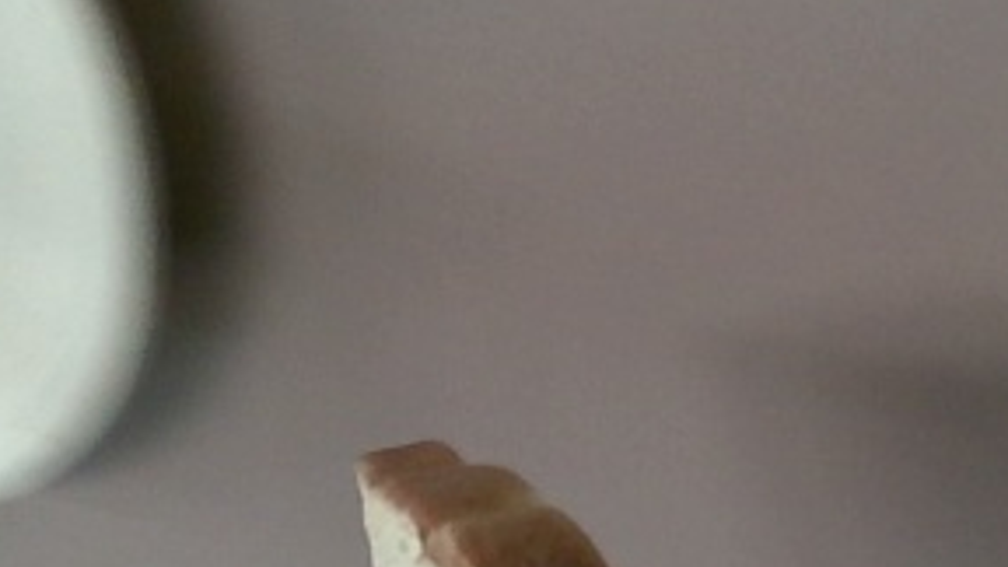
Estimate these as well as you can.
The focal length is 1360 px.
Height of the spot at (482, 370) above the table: 0.0 centimeters.
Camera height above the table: 37.4 centimeters.
